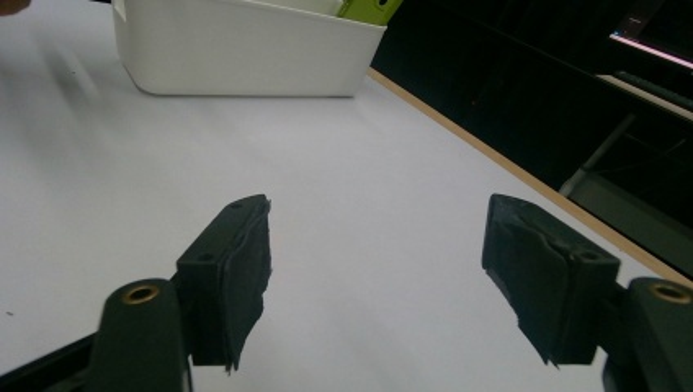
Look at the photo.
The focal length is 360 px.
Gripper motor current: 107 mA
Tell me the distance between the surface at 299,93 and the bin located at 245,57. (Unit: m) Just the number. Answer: 0.085
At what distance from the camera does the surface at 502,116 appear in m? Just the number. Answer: 1.720
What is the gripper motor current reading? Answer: The gripper motor current reads 107 mA.
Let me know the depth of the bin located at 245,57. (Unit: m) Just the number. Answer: 0.339
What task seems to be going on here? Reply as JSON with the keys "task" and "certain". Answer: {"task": "unclear; the open gripper is over a table near a container, perhaps about to pick something up or having just put something down", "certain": false}
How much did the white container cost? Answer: I can't tell the price of the container from a photo.
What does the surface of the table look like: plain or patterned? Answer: Plain and white
